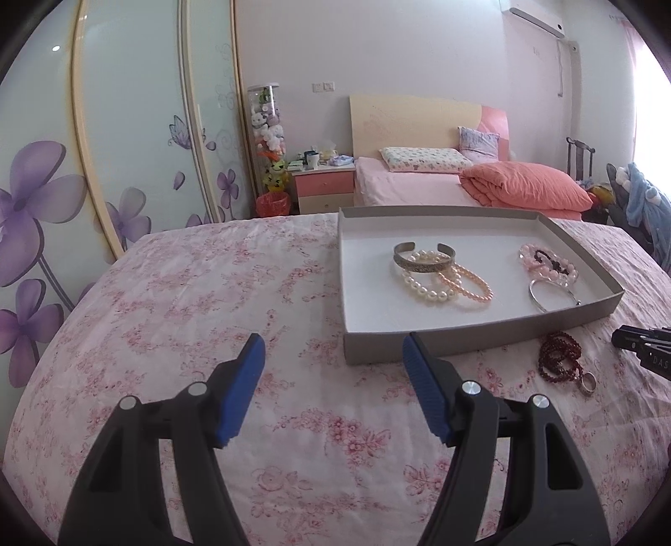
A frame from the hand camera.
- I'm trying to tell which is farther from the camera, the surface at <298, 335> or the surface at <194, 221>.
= surface at <194, 221>
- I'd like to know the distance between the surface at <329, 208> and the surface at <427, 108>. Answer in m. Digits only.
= 1.21
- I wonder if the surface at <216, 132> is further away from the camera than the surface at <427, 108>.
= nope
